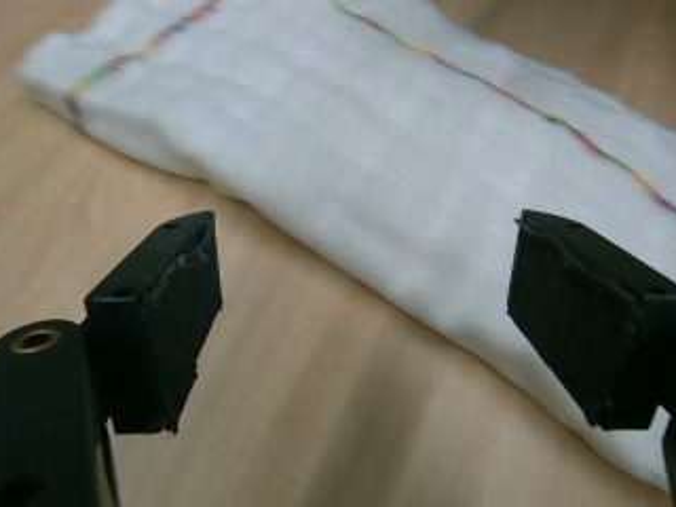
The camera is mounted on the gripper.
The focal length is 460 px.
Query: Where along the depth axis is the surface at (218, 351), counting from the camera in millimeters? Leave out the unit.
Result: 140
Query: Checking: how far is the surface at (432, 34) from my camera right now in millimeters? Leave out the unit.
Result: 204
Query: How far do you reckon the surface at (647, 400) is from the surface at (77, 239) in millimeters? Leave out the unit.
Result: 163
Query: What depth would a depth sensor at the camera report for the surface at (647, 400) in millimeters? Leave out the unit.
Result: 72
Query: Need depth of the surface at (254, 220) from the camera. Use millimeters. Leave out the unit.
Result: 162
